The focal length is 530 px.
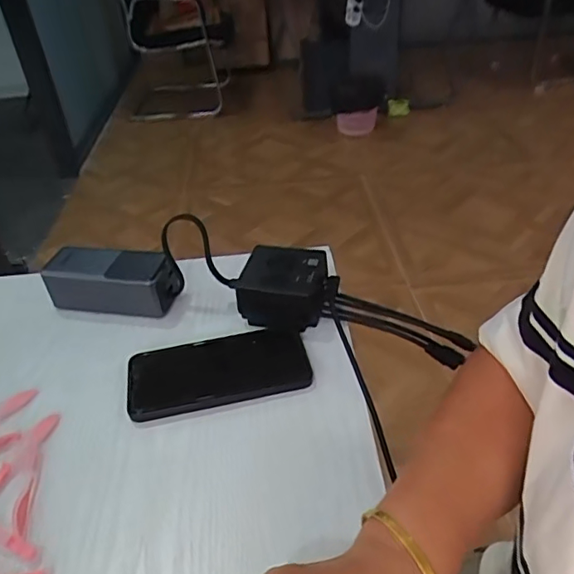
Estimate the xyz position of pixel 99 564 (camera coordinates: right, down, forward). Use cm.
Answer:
(-12.5, 18.4, 35.3)

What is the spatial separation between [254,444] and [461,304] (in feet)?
4.496

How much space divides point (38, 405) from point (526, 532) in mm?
390

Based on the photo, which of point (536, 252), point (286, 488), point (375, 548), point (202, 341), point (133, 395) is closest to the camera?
point (375, 548)

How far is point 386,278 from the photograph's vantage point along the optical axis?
1971 mm

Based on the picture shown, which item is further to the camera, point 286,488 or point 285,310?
point 285,310

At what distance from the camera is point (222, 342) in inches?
19.88

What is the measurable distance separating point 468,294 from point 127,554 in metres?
1.527

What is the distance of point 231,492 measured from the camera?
0.387m

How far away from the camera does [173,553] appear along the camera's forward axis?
1.155ft

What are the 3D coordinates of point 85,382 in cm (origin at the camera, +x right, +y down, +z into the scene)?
(-18.6, 8.8, 48.8)

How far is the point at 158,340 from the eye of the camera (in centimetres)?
51.1

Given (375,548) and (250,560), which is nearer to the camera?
(375,548)

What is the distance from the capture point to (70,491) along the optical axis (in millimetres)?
395

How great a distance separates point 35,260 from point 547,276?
197.8 cm

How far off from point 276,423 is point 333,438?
5.0cm

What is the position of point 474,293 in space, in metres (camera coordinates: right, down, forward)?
(0.609, 0.020, 1.721)

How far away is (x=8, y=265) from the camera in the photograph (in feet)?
6.059

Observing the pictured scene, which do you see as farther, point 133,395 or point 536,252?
point 536,252

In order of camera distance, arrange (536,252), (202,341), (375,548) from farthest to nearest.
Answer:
(536,252) > (202,341) > (375,548)

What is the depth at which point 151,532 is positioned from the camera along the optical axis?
0.365 metres

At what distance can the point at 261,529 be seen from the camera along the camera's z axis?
36.3cm

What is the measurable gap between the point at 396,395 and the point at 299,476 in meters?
1.192
